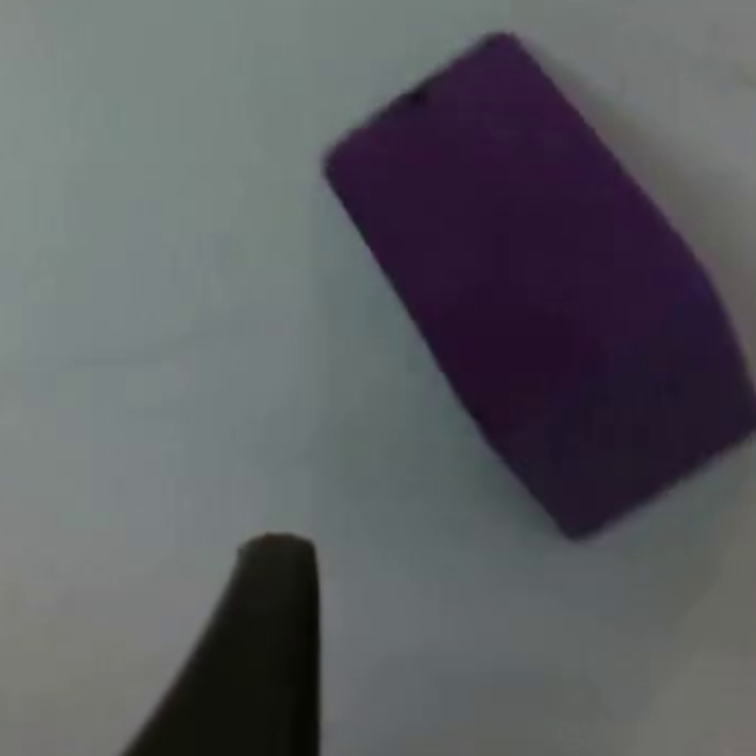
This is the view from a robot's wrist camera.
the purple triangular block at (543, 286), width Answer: 2.9 centimetres
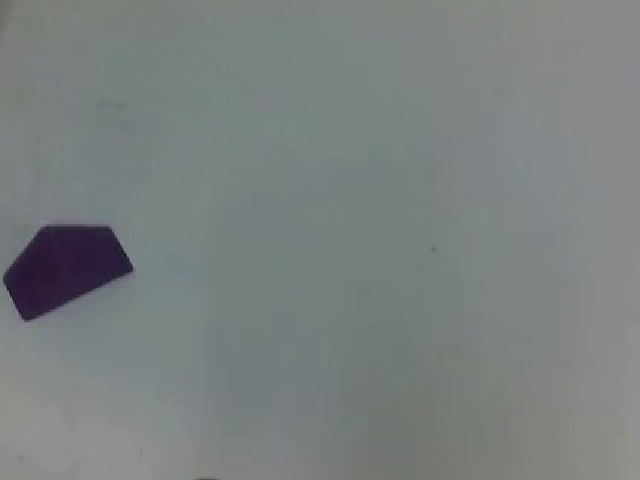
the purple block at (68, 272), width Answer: 3.7 centimetres
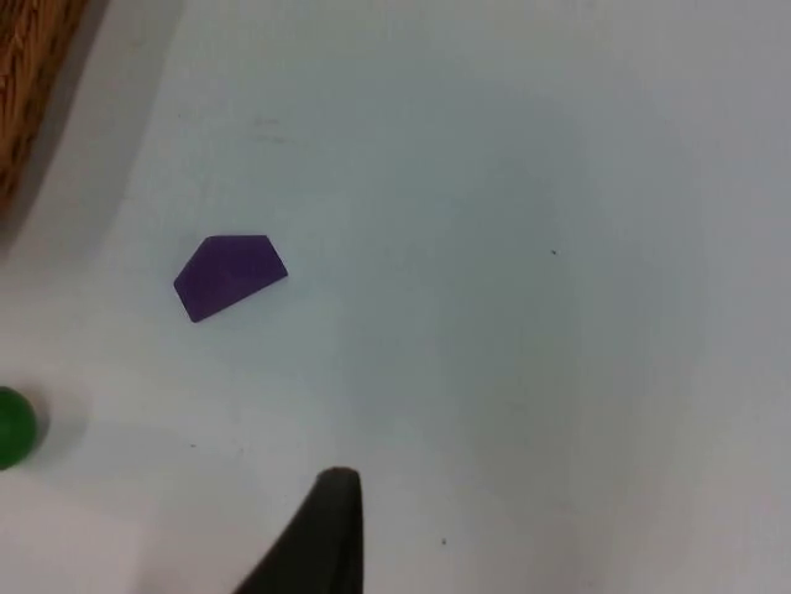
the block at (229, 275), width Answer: 3.7 centimetres
